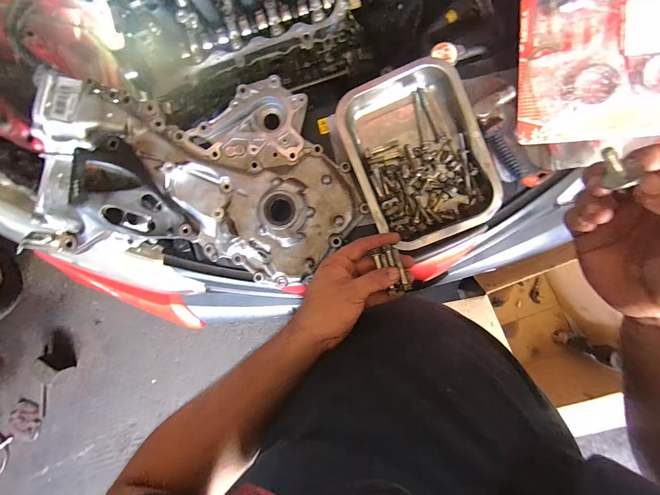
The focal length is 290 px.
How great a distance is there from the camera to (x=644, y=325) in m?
0.225

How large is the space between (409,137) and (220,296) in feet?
1.592

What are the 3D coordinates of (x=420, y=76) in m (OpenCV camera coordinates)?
(0.141, -0.265, 0.455)

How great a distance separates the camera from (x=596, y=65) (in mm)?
403

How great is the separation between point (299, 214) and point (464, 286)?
1033mm

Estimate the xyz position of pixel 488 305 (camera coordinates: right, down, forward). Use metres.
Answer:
(0.536, 0.197, 0.994)

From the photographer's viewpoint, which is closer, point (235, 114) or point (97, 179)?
point (97, 179)

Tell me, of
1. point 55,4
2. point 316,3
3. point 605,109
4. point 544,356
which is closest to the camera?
point 605,109

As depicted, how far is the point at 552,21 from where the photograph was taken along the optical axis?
42.2cm

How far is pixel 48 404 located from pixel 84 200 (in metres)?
2.011

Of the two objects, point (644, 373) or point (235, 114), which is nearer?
point (644, 373)

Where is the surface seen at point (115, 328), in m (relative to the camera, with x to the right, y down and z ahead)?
(-1.178, 0.447, 1.617)

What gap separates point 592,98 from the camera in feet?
1.328

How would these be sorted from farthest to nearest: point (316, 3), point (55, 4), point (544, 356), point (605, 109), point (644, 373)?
point (544, 356), point (55, 4), point (316, 3), point (605, 109), point (644, 373)

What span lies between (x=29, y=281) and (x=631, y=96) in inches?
97.63

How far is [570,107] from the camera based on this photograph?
41.9 centimetres

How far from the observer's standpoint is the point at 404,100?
0.475 metres

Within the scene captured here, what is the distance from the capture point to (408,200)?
0.476m

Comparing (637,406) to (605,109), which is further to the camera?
(605,109)

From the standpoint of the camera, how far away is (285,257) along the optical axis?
17.88 inches

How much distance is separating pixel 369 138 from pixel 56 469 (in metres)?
2.542

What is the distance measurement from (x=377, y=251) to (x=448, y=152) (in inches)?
9.54

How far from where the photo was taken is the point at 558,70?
1.376 ft
